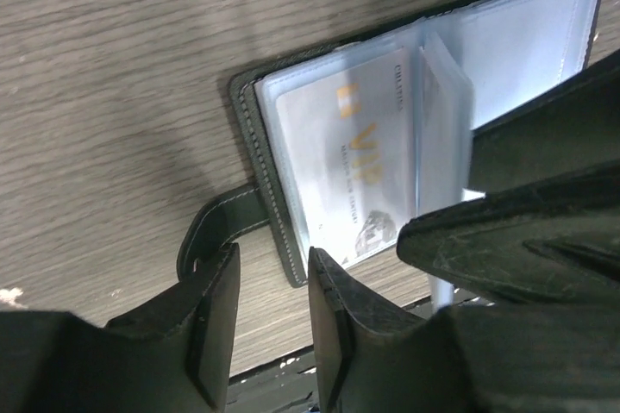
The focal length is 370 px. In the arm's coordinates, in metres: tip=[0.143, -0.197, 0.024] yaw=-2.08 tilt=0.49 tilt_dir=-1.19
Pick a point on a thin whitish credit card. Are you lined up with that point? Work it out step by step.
Thin whitish credit card: at (346, 114)
Spot straight below the gripper: (259, 233)
Error right in the picture ≈ 0.031 m
Error up in the picture ≈ 0.052 m
Picture right, in the arm's axes = (cos(yaw), sin(yaw)) = (cos(-2.08), sin(-2.08)) = (-0.487, -0.873)
Picture up, in the arm's axes = (-sin(yaw), cos(yaw)) = (0.873, -0.487)
Move = error right × picture right + error up × picture up = 0.031 × (-0.487, -0.873) + 0.052 × (0.873, -0.487) = (0.030, -0.052) m
Target = tip + move = (0.143, -0.197) + (0.030, -0.052) = (0.173, -0.249) m
Length of the move = √(0.030² + (-0.052)²) = 0.060 m
Lined up (within 0.02 m)? 0.060 ≥ 0.02, so no
